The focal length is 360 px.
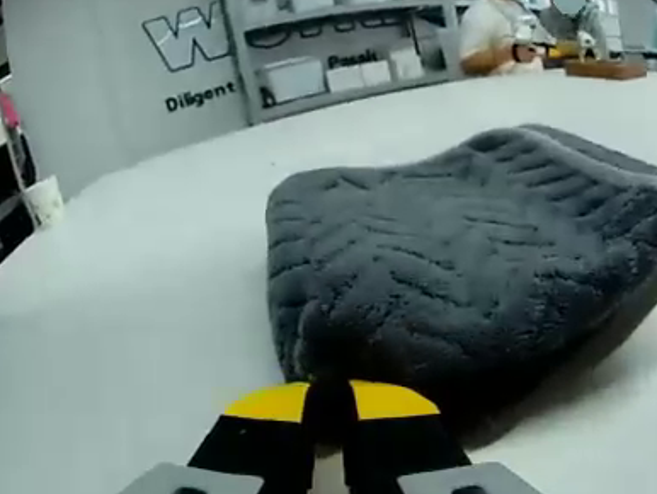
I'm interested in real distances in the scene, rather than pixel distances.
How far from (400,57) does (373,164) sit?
2439 mm

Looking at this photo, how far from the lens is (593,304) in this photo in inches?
4.01

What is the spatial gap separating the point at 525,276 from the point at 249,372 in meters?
0.124

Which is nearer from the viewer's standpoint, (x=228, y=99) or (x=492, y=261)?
(x=492, y=261)

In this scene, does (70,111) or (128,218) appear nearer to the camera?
(128,218)

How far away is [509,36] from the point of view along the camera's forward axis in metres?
1.236

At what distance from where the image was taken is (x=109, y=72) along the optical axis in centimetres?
203.3

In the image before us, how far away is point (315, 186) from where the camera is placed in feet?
0.663

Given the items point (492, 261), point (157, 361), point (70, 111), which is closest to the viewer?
point (492, 261)

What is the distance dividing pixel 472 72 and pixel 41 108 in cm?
276.6

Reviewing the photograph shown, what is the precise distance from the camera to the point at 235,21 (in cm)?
172.5

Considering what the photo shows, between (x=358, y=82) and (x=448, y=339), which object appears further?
(x=358, y=82)

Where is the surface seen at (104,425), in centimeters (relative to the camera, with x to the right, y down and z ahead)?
(-10.6, 8.7, 13.4)

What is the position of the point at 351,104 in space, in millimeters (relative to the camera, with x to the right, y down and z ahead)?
(68, -419, 1008)

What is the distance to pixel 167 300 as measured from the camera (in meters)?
0.230

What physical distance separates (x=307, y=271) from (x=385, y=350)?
4.3 centimetres

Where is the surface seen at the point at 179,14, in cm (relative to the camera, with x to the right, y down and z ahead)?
(-110.3, -168.7, 208.5)

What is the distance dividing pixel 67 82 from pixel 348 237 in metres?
2.809

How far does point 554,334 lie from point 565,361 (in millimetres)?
30

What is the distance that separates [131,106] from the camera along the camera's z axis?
2.198 m

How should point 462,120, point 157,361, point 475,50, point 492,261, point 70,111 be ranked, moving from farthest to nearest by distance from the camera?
point 70,111 > point 475,50 > point 462,120 > point 157,361 > point 492,261

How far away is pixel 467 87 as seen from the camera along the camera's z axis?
3.181ft

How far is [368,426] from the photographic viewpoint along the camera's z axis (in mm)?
83
